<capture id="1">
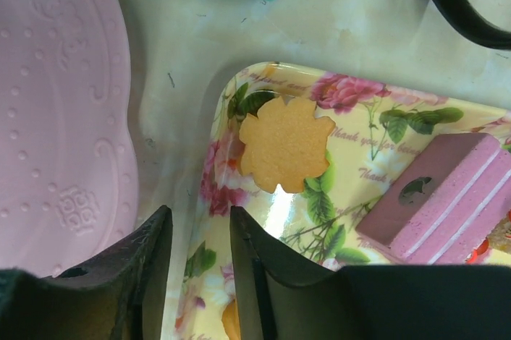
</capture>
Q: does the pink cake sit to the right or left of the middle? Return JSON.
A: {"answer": "right"}
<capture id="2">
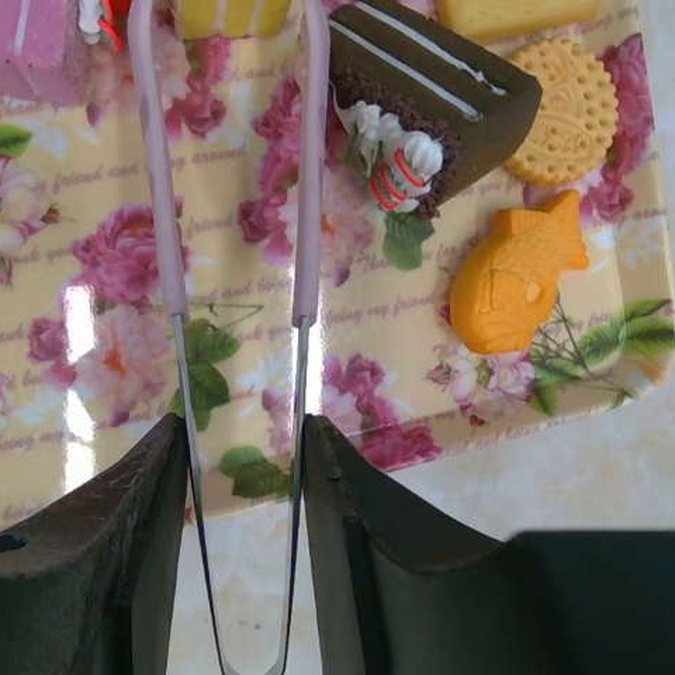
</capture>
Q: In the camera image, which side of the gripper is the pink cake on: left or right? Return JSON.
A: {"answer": "left"}
